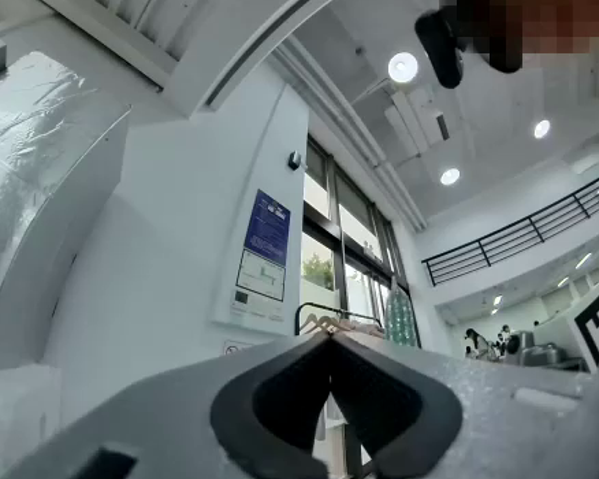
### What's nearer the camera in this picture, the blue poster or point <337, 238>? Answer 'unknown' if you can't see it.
The blue poster

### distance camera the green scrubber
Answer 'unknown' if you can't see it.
unknown

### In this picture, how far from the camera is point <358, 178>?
426 centimetres

